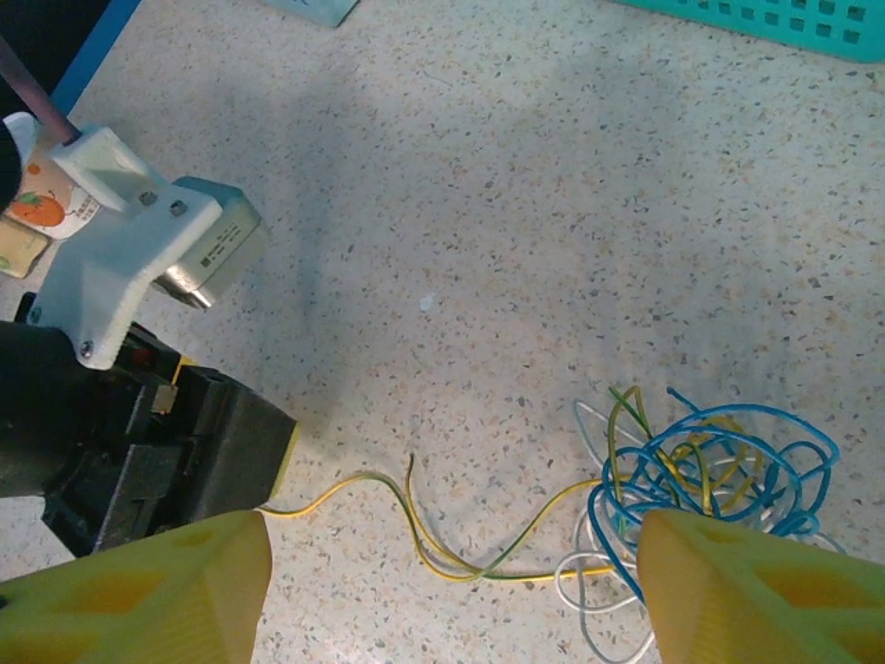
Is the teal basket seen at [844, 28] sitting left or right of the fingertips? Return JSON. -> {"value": "right"}
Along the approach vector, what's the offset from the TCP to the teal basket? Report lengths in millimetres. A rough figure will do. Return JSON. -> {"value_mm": 175}
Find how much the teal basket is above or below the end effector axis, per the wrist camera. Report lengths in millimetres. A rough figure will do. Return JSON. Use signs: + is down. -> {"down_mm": -88}
